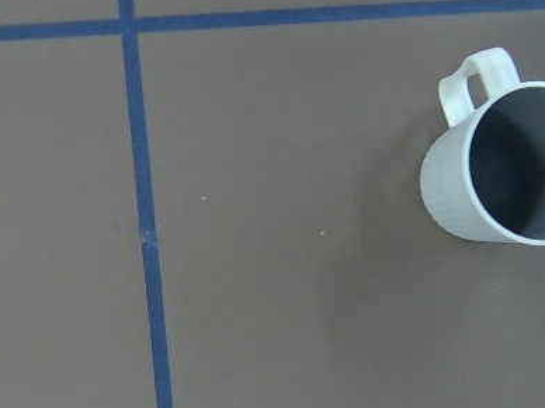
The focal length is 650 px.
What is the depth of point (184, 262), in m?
0.414
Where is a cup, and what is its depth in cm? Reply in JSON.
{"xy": [523, 166], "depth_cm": 42.5}
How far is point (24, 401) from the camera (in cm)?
40.6
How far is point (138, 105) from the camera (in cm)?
41.1
